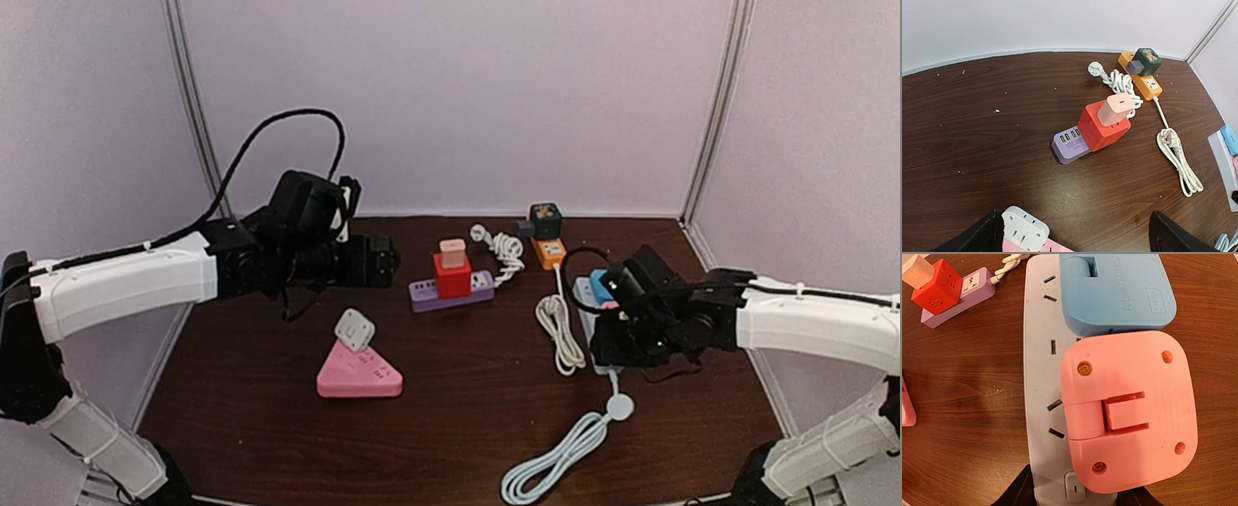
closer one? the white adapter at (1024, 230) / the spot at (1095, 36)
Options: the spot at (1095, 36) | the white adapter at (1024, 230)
the white adapter at (1024, 230)
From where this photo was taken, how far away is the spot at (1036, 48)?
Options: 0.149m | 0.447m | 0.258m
0.447m
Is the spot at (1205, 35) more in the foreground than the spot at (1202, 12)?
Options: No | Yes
No
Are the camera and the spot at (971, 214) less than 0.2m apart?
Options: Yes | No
No
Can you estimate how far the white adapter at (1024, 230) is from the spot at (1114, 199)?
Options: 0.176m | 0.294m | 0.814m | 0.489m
0.176m
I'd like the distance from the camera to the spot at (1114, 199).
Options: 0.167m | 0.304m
0.304m
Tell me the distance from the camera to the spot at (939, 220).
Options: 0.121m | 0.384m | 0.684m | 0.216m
0.216m
